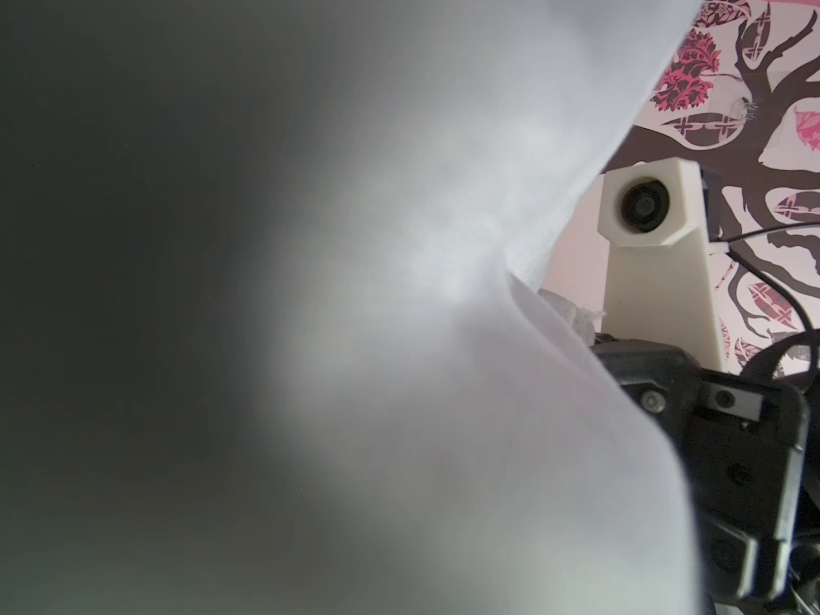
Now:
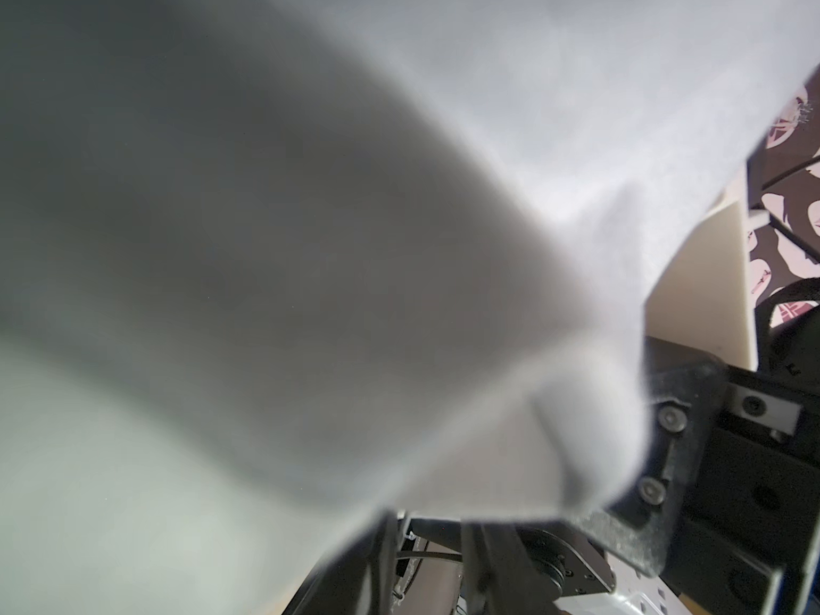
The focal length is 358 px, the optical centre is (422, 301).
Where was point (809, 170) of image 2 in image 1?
[761, 161]
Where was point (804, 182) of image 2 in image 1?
[758, 172]
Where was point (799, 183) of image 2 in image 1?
[754, 173]
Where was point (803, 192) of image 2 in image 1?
[759, 182]
